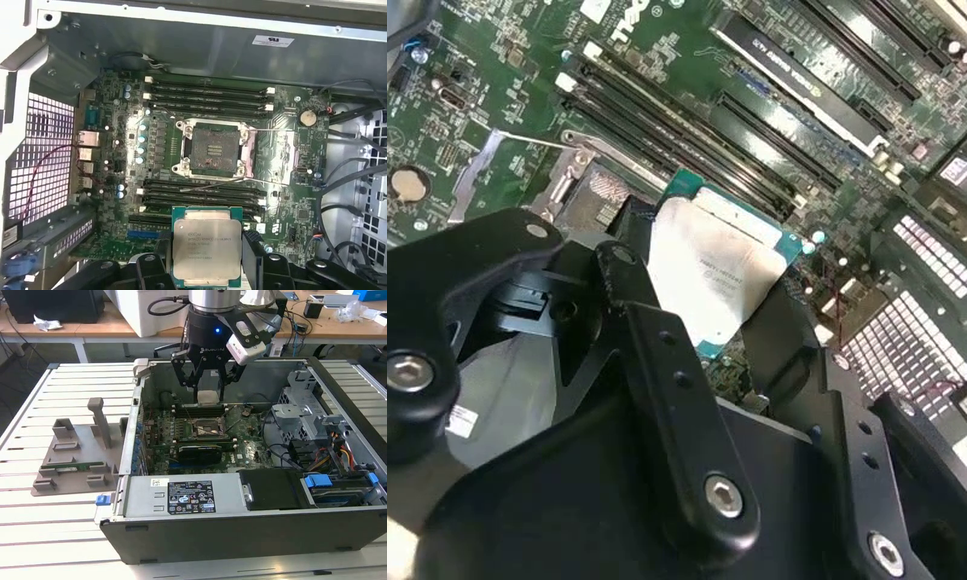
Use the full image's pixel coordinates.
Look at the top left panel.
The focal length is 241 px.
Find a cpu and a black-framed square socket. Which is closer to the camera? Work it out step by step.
Cpu: at (207, 246), depth ≈ 15.0 cm
Black-framed square socket: at (213, 150), depth ≈ 30.2 cm
Comparison: 15.0 < 30.2
Answer: cpu
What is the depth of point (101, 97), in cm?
29.8
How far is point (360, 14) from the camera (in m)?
0.153
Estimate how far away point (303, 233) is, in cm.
30.7
